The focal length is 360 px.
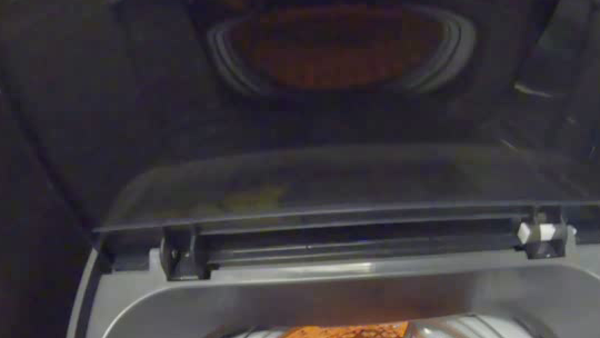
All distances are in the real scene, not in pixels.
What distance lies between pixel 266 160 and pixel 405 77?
7.9cm

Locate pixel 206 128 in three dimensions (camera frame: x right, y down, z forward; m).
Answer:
(-0.045, -0.024, 0.169)

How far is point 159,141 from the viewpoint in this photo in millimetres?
174

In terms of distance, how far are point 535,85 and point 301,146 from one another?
117 mm

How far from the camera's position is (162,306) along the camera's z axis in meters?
0.195

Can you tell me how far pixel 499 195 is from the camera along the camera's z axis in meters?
0.175

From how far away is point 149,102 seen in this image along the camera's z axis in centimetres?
16.1

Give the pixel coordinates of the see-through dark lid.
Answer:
(349, 67)

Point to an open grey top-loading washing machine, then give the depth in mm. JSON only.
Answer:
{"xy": [582, 312], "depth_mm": 152}

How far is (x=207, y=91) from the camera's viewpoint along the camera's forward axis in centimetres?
15.8

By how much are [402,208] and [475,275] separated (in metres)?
0.060

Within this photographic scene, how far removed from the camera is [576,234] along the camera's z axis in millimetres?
168

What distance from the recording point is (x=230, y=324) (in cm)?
20.6

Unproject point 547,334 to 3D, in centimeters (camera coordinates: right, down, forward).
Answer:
(16.4, 11.9, 17.1)

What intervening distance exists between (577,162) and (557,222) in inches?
1.71

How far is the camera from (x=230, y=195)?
189 mm

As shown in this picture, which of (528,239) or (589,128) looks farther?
(528,239)

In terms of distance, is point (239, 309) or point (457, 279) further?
point (239, 309)

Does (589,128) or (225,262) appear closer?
(589,128)
